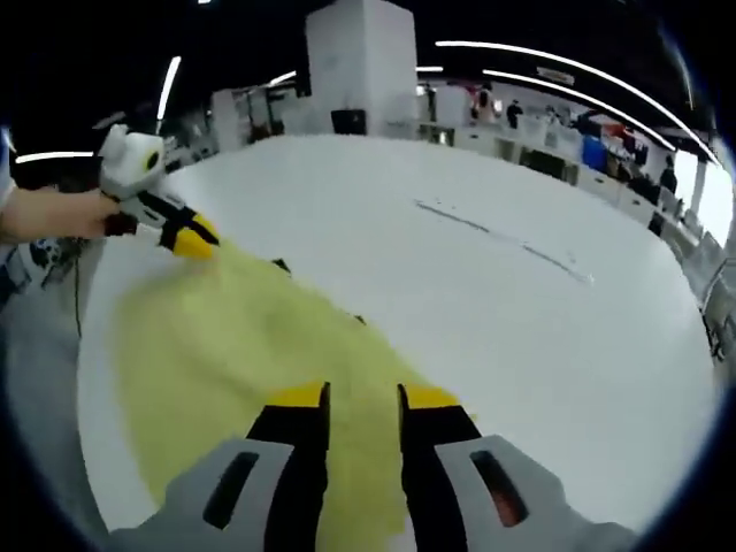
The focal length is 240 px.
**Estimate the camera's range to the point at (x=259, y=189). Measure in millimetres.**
The depth is 508 mm.

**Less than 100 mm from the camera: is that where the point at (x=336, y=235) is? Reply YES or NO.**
NO.

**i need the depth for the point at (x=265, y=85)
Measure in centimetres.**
It's 467.0 cm away.

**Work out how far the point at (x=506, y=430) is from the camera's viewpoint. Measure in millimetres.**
Around 116 mm.

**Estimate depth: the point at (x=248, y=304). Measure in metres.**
The camera is 0.204 m from the point at (x=248, y=304).

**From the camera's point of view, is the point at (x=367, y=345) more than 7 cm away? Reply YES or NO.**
YES.

